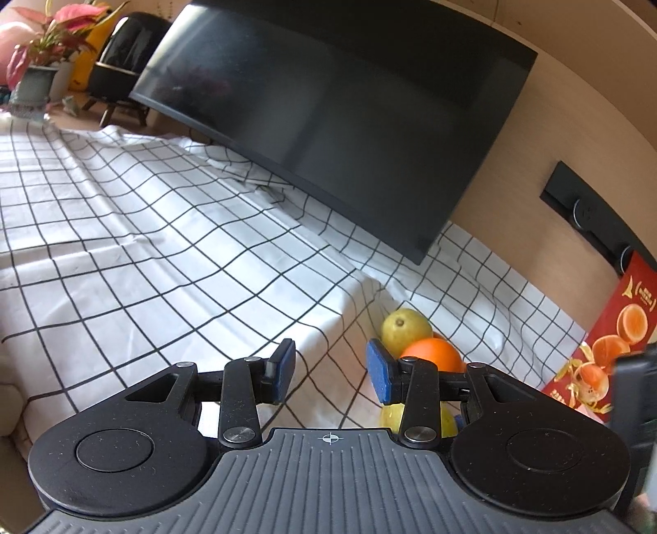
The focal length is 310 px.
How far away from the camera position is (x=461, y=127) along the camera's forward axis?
1.221ft

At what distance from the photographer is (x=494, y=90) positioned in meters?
0.350

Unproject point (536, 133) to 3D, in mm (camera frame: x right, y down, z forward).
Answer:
(388, -257, 433)

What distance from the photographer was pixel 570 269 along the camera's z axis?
1.497 ft

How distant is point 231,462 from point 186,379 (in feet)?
0.125

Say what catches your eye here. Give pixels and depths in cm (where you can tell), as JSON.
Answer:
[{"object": "red snack bag", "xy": [616, 349]}, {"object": "checked tablecloth", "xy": [164, 247], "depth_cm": 29.2}, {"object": "large black monitor", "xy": [349, 103], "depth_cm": 41.2}]

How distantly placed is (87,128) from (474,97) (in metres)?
0.769

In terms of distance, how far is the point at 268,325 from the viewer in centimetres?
25.9

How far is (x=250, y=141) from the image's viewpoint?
46.6 cm

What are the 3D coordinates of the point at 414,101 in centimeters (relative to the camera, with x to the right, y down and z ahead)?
(12.5, -24.6, 38.4)

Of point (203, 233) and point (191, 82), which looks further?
point (191, 82)

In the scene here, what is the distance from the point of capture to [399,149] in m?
0.401

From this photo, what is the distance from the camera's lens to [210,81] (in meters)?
0.471

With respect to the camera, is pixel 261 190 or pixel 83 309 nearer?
pixel 83 309

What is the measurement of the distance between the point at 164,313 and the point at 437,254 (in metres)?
0.425

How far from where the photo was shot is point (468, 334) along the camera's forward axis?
45.2 cm

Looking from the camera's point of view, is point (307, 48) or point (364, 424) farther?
point (307, 48)

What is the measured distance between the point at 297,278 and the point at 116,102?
687 mm
